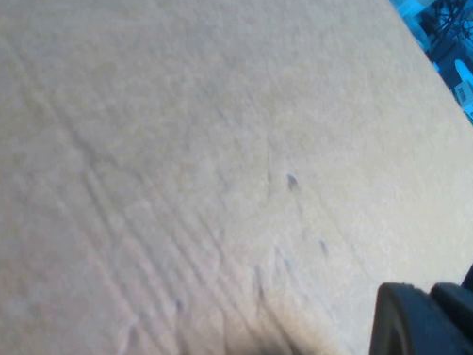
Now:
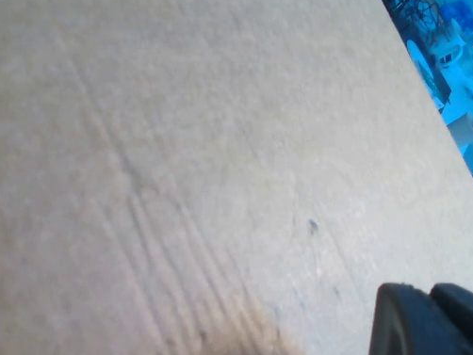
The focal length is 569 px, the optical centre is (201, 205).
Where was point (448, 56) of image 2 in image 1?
out of view
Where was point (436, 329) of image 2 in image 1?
on the gripper
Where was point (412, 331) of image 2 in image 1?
on the gripper
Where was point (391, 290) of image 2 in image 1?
on the gripper
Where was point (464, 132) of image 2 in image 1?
out of view
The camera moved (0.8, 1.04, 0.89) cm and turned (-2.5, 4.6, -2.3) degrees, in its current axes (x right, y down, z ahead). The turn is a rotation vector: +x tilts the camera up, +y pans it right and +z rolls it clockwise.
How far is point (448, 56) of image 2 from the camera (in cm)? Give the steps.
In image 1: out of view, so can't triangulate
Depth ≈ 164.4 cm
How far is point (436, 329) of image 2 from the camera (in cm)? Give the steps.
In image 1: it moves with the camera, so can't triangulate
Depth ≈ 9.5 cm
